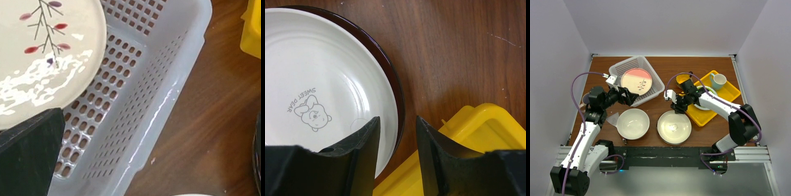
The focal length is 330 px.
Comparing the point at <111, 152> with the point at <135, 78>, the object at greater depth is the point at <135, 78>.
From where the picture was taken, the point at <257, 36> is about thirty-nine centimetres away.
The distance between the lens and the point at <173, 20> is thirty-six centimetres.
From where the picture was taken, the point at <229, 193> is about thirty-seven centimetres away.
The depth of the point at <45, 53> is thirty-four centimetres.
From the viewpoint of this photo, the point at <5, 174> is eleven centimetres away.
